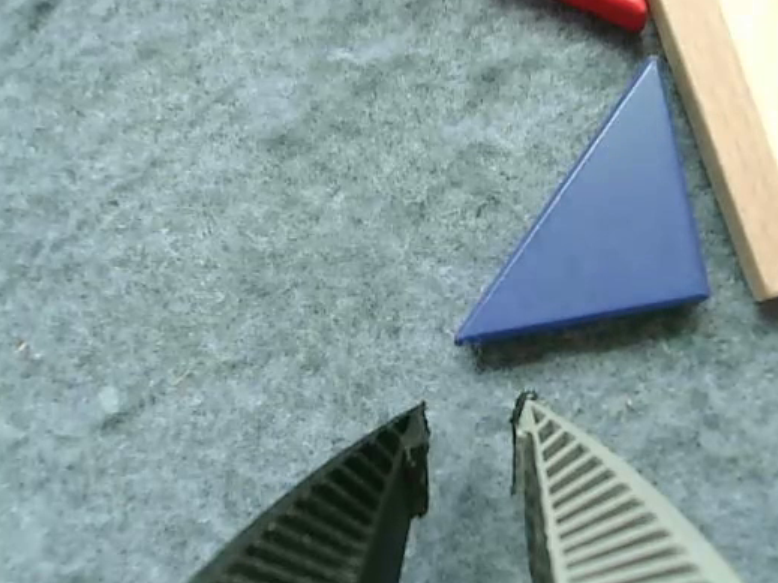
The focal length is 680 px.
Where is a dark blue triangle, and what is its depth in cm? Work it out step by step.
Location: (603, 236)
Edge pixels: (551, 198), (697, 300)
Apparent size = √((697 − 551)² + (300 − 198)²) = 178 px
Real size ≈ 3.3 cm
Distance from the camera = focal length × real size ÷ apparent size = 680 × 3.3 ÷ 178 = 12.6 cm
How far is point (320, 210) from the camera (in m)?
0.144
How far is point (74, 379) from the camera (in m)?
0.150
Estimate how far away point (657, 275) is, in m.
0.124
